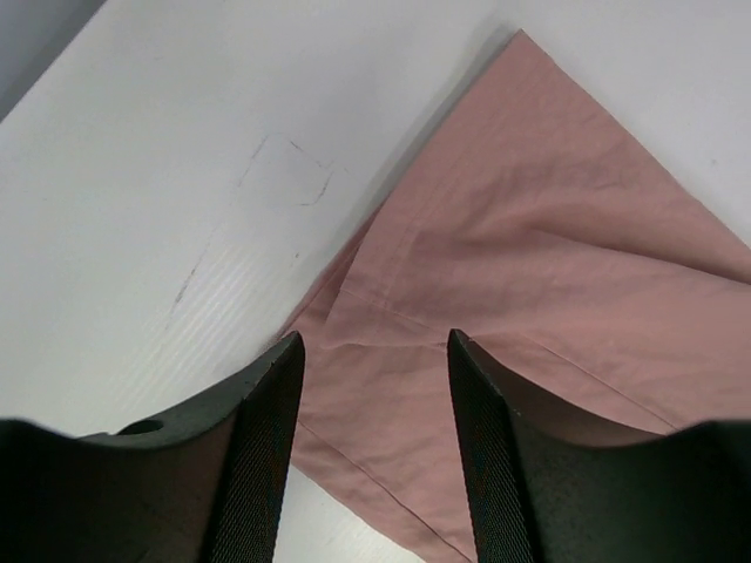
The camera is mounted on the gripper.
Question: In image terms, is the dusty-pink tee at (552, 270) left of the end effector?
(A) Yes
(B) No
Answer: (B) No

